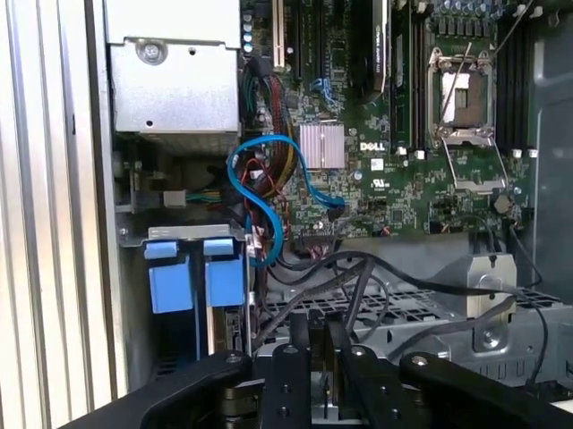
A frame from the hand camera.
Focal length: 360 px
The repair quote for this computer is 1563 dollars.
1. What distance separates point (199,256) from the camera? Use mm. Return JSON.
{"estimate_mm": 212}
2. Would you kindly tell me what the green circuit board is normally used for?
It connects the computer's main components so they can work together.
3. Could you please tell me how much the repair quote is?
The repair quote is 1563 dollars.
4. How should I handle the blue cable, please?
Gently, without pulling or sharply bending it.
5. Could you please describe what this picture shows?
It shows the inside of an open computer case from above, with a green circuit board, bundled cables, metal housings and blue plastic parts, and a black gripper at the bottom edge.
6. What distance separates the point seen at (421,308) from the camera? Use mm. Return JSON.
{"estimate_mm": 327}
